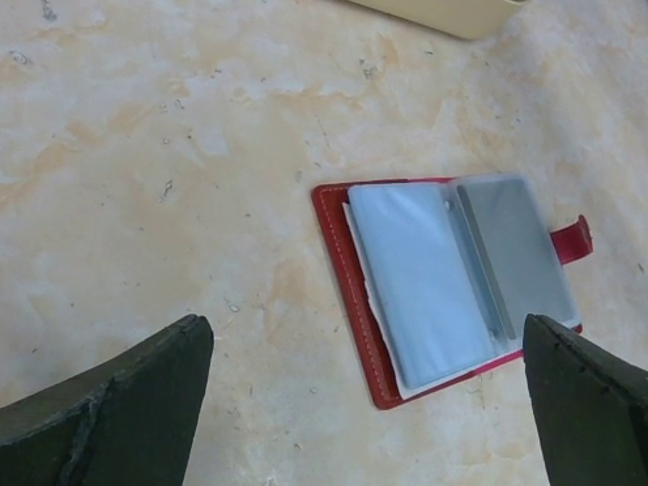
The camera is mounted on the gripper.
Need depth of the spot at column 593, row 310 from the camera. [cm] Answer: 34.4
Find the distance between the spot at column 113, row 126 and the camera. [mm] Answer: 223
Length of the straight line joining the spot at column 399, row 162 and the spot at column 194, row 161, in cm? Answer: 11.2
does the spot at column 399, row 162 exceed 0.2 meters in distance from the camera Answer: Yes
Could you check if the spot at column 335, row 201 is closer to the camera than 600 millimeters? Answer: Yes
